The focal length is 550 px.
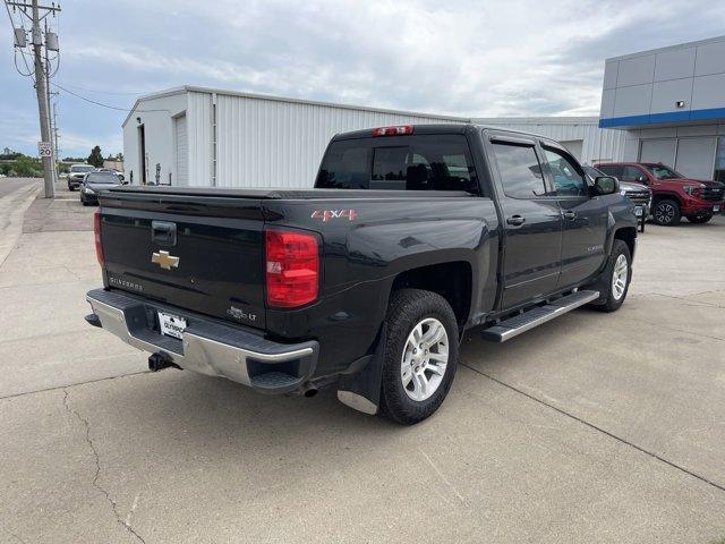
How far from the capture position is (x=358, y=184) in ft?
15.4

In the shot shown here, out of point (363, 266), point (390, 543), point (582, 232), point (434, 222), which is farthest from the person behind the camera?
point (582, 232)

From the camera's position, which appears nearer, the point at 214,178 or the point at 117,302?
the point at 117,302

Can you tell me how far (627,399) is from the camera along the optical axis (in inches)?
156

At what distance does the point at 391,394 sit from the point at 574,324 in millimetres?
3410

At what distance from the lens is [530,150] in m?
4.69

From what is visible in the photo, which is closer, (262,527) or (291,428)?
(262,527)

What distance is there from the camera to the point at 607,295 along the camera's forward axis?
615cm

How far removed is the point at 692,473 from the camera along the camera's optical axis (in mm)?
3018

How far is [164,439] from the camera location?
3346mm

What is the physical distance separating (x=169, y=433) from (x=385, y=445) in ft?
4.38

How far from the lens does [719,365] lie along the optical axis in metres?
4.67

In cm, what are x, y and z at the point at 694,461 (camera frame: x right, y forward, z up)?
(188, 313, -107)

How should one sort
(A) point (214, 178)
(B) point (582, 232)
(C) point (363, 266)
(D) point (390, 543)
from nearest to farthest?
(D) point (390, 543), (C) point (363, 266), (B) point (582, 232), (A) point (214, 178)

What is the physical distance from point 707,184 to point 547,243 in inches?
612

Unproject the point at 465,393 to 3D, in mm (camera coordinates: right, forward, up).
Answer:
(749, 4047, -890)

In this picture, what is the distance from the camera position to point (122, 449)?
322 cm

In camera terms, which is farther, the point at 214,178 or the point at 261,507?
the point at 214,178

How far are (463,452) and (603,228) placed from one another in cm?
346

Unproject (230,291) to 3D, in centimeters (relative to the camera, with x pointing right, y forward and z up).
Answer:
(-68, 287, -10)

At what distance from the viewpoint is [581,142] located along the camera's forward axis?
31.9m

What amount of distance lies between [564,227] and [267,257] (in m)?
3.19

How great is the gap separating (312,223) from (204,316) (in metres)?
0.87
